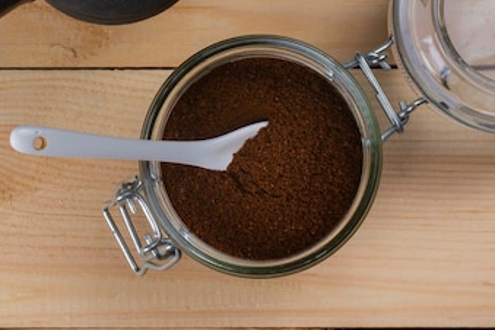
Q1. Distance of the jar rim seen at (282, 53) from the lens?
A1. 52.6 cm

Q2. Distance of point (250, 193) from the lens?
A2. 51.6 cm

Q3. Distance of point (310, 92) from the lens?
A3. 52.2 cm

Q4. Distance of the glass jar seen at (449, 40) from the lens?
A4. 52.5 cm

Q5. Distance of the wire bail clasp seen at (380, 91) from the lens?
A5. 53.6 cm

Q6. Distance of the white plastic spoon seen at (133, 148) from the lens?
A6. 49.9 cm

